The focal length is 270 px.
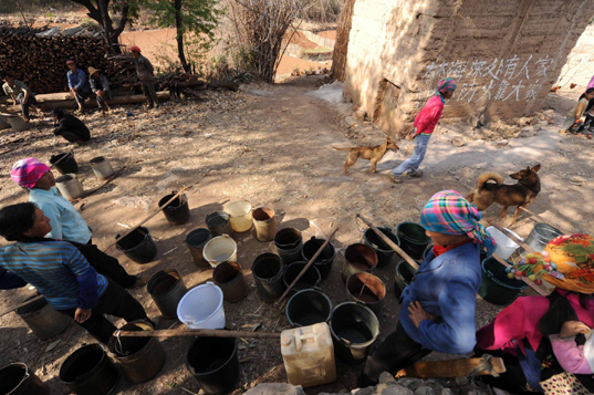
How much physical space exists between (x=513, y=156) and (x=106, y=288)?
8.57 metres

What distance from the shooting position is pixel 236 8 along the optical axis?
12307 mm

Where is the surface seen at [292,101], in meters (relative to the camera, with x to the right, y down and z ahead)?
(-0.20, -4.12, 11.36)

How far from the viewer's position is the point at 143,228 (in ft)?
14.3

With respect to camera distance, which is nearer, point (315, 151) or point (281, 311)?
point (281, 311)

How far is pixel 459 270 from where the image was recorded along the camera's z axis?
1.71 m

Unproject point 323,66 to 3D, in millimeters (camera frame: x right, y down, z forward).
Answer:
(1832, -9098, 18550)

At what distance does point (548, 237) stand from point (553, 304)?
9.84 feet

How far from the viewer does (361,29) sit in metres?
8.87

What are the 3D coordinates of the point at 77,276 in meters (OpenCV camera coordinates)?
(-1.93, 0.69, 2.32)

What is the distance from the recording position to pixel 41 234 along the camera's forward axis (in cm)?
216

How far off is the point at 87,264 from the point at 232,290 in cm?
164

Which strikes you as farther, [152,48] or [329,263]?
[152,48]

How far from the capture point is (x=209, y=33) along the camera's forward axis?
466 inches

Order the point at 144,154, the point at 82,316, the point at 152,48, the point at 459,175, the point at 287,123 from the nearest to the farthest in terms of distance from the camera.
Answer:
the point at 82,316, the point at 459,175, the point at 144,154, the point at 287,123, the point at 152,48

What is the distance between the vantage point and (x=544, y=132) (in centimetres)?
772

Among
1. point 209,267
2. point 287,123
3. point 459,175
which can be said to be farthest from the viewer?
point 287,123

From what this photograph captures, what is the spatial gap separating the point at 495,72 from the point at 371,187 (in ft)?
16.1

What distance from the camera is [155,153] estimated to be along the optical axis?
7.38 meters

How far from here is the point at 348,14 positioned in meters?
12.2

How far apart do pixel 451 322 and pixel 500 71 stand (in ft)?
26.6

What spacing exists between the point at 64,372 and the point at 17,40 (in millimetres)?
12497

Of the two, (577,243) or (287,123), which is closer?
(577,243)
